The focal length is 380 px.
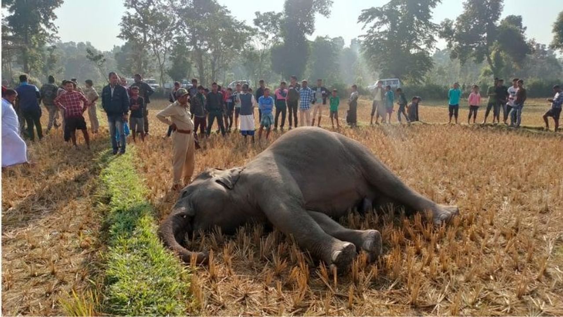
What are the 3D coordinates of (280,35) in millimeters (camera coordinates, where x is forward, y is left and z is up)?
(46625, 136, 15150)

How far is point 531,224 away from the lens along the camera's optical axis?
4109 millimetres

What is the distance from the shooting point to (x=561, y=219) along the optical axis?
13.9 feet

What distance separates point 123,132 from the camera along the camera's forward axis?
836cm

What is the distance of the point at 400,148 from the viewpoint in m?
8.55

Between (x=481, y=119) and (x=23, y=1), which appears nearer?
(x=481, y=119)

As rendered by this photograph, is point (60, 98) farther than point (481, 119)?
No

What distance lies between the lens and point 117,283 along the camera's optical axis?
9.32ft

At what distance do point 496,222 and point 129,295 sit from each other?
150 inches

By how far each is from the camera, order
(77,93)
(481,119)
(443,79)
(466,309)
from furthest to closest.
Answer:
1. (443,79)
2. (481,119)
3. (77,93)
4. (466,309)

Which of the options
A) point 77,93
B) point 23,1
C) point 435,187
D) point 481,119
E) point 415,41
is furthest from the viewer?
point 415,41

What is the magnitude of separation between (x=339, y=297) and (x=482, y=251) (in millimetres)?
1590

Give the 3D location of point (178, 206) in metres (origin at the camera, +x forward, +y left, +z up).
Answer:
(3.89, 1.06, -0.50)

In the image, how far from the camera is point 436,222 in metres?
3.98

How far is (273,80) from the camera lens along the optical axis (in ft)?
233

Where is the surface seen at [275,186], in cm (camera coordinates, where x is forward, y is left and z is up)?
(373, 6, -27)

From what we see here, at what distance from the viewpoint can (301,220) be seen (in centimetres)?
344

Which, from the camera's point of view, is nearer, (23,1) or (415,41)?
(23,1)

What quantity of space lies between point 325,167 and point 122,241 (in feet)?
7.32

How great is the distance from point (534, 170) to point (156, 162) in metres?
6.96

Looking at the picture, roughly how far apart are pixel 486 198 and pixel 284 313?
11.9ft

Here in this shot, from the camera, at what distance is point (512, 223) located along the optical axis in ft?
13.6

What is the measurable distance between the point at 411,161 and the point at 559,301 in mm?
4574
